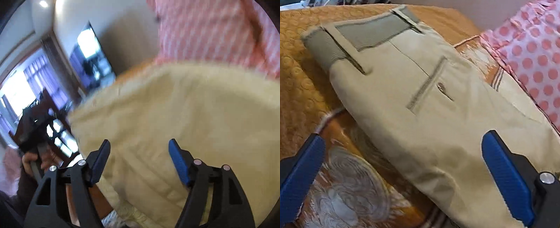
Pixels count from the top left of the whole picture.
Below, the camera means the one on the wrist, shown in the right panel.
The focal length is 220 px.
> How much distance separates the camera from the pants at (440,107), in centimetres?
19.6 cm
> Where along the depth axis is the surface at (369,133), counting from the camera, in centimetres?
13.3 cm
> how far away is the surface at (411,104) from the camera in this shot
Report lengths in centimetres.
16.7 cm
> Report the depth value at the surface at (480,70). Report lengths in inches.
14.9 in
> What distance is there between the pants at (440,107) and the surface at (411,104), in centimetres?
3.8 cm
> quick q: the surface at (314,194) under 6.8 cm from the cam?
no
